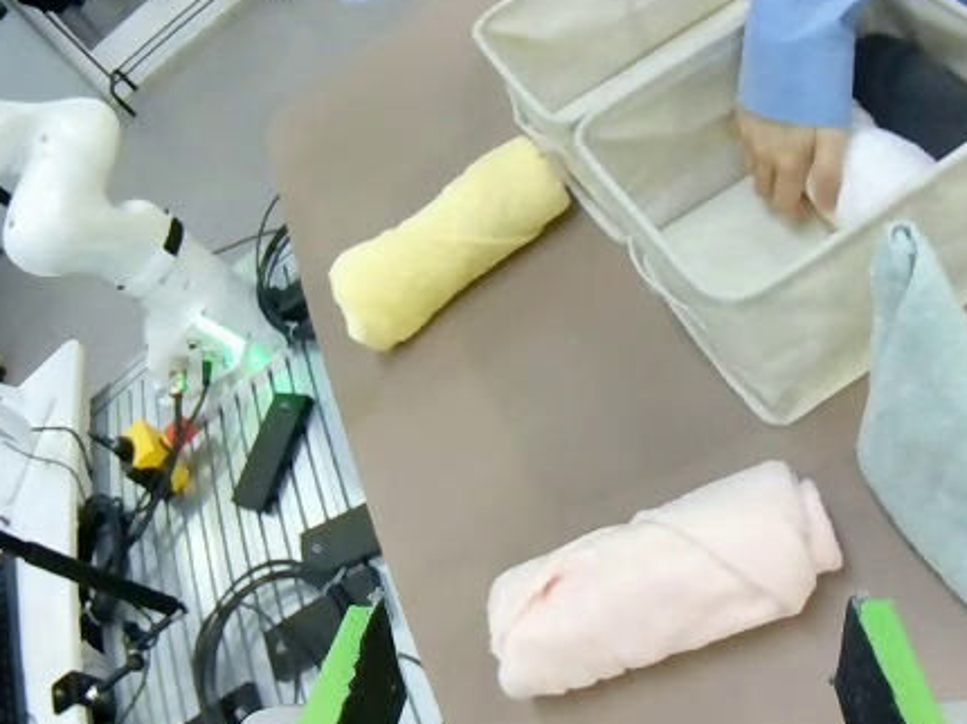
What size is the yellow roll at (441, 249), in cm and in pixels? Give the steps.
Actual size ≈ 21.8 cm
Edge pixels: (344, 318), (554, 171)
Size in the image = √((554 - 344)² + (318 - 171)²) = 256 px
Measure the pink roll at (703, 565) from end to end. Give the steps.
Actual size ≈ 21.2 cm
Edge pixels: (490, 640), (827, 522)
Size in the image = √((827 - 490)² + (640 - 522)²) = 357 px
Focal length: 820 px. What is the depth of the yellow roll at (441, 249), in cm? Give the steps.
Depth = focal length · actual size / size in the image = 820 · 21.8 / 256 = 69.8 cm
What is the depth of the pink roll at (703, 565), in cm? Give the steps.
Depth = focal length · actual size / size in the image = 820 · 21.2 / 357 = 48.7 cm
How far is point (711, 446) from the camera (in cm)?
56.3
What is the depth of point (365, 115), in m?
0.944
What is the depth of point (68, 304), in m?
2.901
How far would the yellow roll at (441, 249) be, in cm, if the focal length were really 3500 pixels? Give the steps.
Depth = focal length · actual size / size in the image = 3500 · 21.8 / 256 = 298.0 cm
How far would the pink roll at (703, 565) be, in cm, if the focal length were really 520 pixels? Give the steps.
Depth = focal length · actual size / size in the image = 520 · 21.2 / 357 = 30.9 cm
